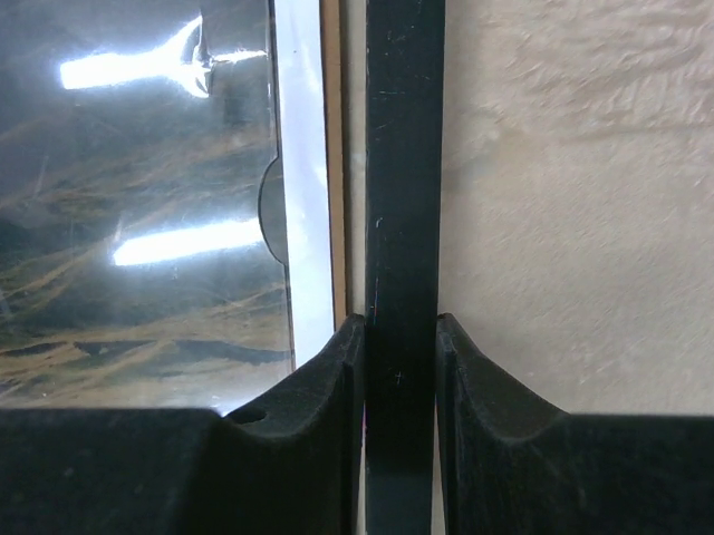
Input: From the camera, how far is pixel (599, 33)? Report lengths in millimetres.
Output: 135 millimeters.
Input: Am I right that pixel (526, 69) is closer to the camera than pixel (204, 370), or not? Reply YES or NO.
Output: YES.
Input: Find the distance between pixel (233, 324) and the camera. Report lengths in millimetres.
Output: 157 millimeters.
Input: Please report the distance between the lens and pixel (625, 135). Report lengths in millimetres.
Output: 139 millimeters.
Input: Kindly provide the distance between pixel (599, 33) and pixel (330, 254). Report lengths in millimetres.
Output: 103 millimeters.
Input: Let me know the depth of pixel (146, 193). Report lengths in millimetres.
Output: 152 millimeters.
